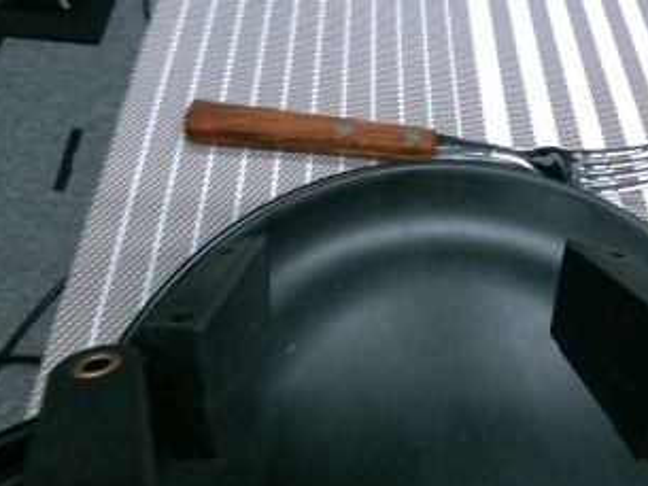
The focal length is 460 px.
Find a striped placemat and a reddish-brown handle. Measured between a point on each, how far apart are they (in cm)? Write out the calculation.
Striped placemat: at (576, 73), depth ≈ 22.8 cm
Reddish-brown handle: at (224, 124), depth ≈ 17.8 cm
Gap in the image plane ≈ 16.4 cm
Depth gap = 22.8 − 17.8 = 5.0 cm
Straight-line distance = √(gap in the image plane² + depth gap²) = √(16.4² + 5.0²) = 17.1 cm
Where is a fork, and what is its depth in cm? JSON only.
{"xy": [623, 168], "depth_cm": 20.2}
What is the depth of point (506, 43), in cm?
23.1
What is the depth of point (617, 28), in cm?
24.8
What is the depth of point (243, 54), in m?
0.208
